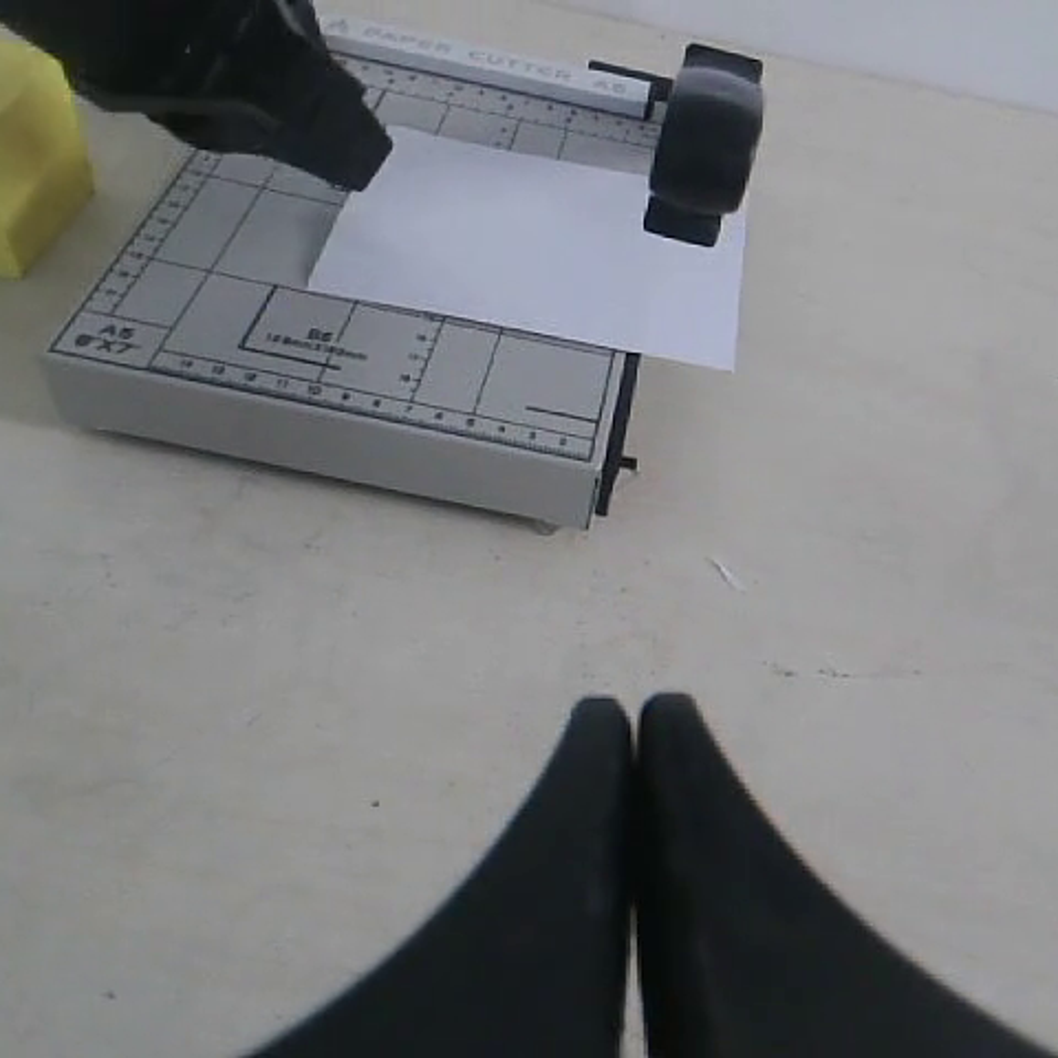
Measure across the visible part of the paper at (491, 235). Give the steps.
Actual size ≈ 15.0 cm
Edge pixels: (345, 207), (739, 283)
Apparent size = √((739 − 345)² + (283 − 207)²) = 401 px
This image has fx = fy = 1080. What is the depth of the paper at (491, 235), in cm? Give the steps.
Depth = focal length × actual size / apparent size = 1080 × 15.0 / 401 = 40.4 cm
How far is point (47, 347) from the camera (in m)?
0.343
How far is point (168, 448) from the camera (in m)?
0.369
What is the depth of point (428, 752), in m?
0.312
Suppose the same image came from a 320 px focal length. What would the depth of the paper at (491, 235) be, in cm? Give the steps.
Depth = focal length × actual size / apparent size = 320 × 15.0 / 401 = 12.0 cm
